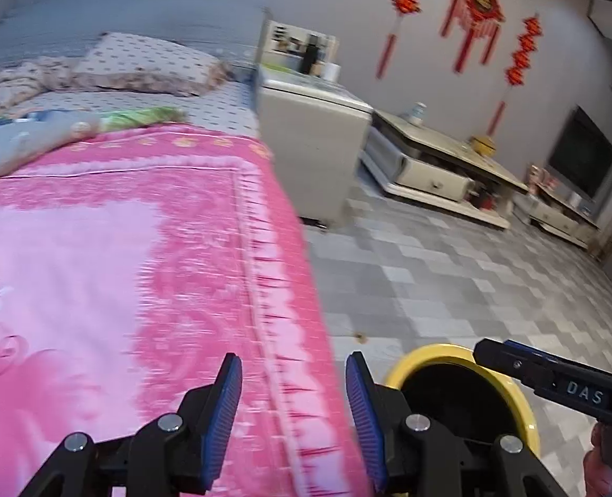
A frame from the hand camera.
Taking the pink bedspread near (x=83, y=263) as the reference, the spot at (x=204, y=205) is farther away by 13.9 cm.
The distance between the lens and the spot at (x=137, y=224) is 40.0 cm.
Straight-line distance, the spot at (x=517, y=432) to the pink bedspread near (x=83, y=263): 64.4 cm.
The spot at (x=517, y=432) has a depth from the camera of 35.2 cm.
